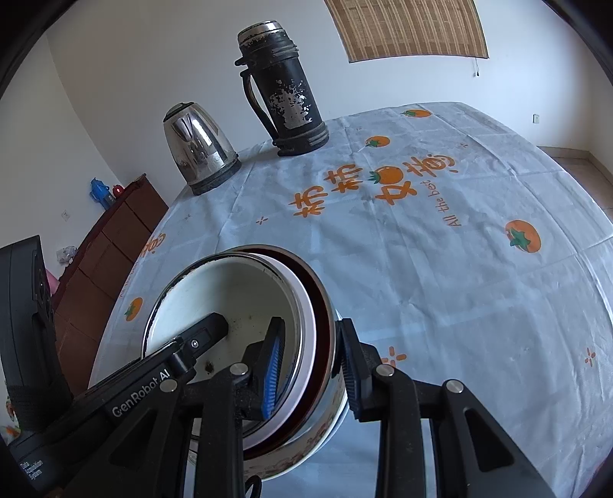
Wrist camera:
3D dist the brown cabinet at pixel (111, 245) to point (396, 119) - 2.18 meters
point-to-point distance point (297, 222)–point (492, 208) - 0.27 meters
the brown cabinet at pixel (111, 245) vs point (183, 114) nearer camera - Point (183, 114)
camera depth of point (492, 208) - 0.23 meters
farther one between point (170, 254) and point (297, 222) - Point (170, 254)
